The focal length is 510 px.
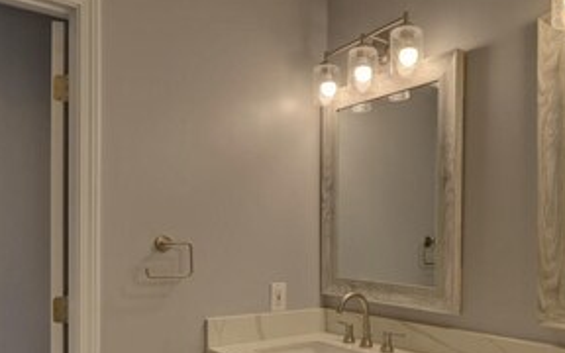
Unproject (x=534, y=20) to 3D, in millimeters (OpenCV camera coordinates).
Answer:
(759, -457, 1541)

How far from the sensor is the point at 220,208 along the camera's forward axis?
2.01m

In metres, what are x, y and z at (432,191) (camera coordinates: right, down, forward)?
(0.55, 0.06, 1.80)

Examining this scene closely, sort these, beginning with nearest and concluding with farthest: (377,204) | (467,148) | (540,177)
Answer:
(540,177)
(467,148)
(377,204)

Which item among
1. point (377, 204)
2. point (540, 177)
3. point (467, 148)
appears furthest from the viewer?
point (377, 204)

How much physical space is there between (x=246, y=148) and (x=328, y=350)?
2.82 ft

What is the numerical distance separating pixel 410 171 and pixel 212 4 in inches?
38.8

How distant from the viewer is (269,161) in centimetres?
215

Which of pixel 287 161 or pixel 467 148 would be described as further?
pixel 287 161

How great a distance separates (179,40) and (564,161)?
1385mm

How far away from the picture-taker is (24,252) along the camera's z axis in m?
2.58

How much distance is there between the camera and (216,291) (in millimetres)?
1961

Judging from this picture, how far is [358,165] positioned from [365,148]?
79mm

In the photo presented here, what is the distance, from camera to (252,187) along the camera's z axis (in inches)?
82.3

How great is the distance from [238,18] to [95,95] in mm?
661

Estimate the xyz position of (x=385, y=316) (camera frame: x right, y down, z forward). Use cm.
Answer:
(41, 55, 191)

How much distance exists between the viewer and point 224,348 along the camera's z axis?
189cm

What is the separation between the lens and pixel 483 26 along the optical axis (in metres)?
1.69

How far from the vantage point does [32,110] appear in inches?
105

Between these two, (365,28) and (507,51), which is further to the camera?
(365,28)

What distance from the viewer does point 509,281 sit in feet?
4.93

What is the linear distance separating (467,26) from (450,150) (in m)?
0.41

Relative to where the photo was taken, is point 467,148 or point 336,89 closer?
point 467,148
